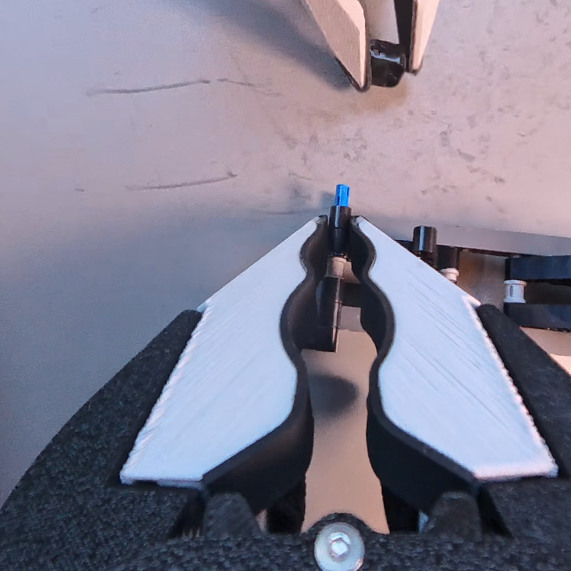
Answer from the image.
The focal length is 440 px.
[request] How much further away from here is pixel x=159, y=127 than pixel x=373, y=269? Round it.
[reply] Pixel x=159, y=127 sits 6 centimeters further back.
[request] depth from camera for pixel x=268, y=148
Round it.
[reply] It's about 16 centimeters away.
[request] Camera-to-pixel x=553, y=251 range? Round it.
[reply] It's about 14 centimeters away.
[request] How far apart, point to point, are pixel x=373, y=269 and pixel x=130, y=206? Round it.
[reply] They're about 9 centimeters apart.
[request] Along the viewing direction, how far away is pixel x=39, y=376? Round it.
[reply] 15 centimeters from the camera.
[request] Camera-to-pixel x=422, y=197 range? Round it.
[reply] Around 16 centimeters.
[request] So how far away from us is pixel x=130, y=206 in this picture? Round it.
[reply] It's about 16 centimeters away.
